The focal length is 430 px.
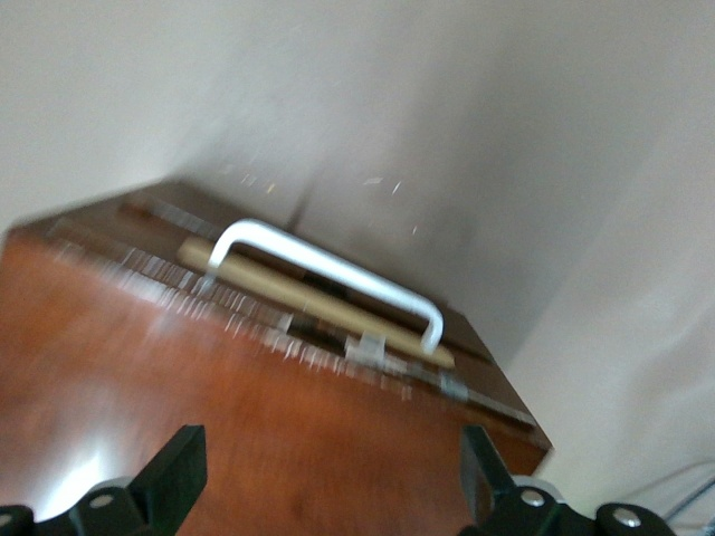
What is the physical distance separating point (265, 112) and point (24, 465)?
31.7cm

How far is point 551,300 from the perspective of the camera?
18.66 inches

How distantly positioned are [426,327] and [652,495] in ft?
1.616

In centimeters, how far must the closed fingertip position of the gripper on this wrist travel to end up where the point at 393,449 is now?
12.0

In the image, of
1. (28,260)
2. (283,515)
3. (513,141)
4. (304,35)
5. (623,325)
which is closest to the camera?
(28,260)

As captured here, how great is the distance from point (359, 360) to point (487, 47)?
12.33 inches

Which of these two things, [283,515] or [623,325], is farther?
[623,325]

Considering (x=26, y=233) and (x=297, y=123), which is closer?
(x=26, y=233)

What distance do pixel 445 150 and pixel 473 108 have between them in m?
0.045

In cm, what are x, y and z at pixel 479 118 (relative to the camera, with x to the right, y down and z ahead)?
(11.3, -14.7, 41.1)

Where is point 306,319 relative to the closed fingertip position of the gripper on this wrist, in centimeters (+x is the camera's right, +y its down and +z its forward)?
(-2.3, -3.3, 10.5)

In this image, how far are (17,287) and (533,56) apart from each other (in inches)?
17.05

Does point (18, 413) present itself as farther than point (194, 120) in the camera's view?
No

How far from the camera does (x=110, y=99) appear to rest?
38.5cm

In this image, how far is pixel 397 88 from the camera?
1.304 ft

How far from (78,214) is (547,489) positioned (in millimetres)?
272

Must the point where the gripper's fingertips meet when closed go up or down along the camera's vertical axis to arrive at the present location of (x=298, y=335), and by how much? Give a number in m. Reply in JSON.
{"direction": "up", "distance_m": 0.026}

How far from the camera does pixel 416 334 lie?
1.031 feet

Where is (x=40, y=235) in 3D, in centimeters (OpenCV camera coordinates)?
(-16.7, -2.0, 22.4)

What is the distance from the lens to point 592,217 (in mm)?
448

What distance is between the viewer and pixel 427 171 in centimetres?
42.2

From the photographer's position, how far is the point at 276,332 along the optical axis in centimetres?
24.6

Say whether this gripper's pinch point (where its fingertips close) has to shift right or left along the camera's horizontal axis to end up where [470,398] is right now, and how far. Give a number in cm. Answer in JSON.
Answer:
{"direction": "right", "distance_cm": 8.1}

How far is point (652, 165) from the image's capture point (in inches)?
17.13

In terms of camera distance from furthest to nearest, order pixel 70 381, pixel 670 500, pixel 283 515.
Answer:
1. pixel 670 500
2. pixel 283 515
3. pixel 70 381

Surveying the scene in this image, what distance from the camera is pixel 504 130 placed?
0.415 meters

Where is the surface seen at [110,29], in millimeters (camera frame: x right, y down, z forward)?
(-215, -209, 368)
